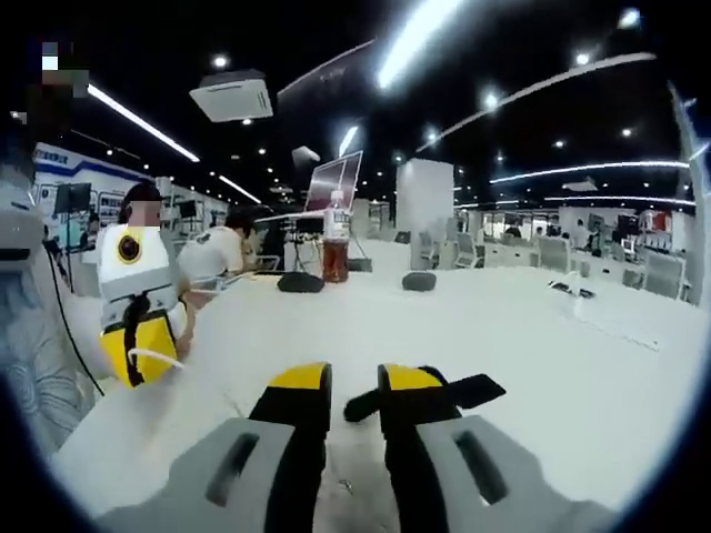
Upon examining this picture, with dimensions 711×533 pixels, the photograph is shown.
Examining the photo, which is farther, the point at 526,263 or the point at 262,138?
the point at 262,138

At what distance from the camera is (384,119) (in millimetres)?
3368

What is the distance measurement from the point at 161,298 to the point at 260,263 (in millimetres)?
2680

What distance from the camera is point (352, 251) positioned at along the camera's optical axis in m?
2.269

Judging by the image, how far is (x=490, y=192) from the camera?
502.6cm

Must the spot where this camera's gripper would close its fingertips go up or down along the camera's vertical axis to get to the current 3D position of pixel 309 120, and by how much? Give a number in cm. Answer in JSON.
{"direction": "up", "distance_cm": 69.4}

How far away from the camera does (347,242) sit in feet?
1.826

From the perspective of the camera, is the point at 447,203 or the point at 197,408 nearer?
the point at 197,408

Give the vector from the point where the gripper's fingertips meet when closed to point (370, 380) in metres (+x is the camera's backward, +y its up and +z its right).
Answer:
(-0.052, -0.043, 0.003)

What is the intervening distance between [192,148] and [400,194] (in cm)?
466.4

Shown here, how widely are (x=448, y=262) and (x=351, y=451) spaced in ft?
12.870

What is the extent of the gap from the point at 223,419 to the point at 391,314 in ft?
0.889

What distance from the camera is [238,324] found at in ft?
0.925

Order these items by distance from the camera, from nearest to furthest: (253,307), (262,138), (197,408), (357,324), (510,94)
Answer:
(197,408) < (357,324) < (253,307) < (510,94) < (262,138)

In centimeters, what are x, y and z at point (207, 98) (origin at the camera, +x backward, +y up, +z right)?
(-189.8, 205.1, -181.6)

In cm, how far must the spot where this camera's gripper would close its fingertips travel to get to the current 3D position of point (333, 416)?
5.5

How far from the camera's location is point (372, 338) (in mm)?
263

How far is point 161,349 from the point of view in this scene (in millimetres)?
113

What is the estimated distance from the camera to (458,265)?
11.177 ft

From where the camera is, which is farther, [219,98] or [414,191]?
[414,191]

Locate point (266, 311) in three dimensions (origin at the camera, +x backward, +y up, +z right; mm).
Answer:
(-340, -74, -137)

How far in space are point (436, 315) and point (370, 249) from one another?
1.965 meters

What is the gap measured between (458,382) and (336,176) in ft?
2.955

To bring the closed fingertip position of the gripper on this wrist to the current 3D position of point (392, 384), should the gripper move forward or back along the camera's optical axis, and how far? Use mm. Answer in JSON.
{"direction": "back", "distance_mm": 40}

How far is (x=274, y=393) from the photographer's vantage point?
0.082 meters

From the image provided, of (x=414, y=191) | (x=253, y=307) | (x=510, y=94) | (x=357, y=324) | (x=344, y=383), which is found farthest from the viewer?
(x=414, y=191)

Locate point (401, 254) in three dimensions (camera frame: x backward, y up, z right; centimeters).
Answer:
(-228.6, 9.2, 47.2)
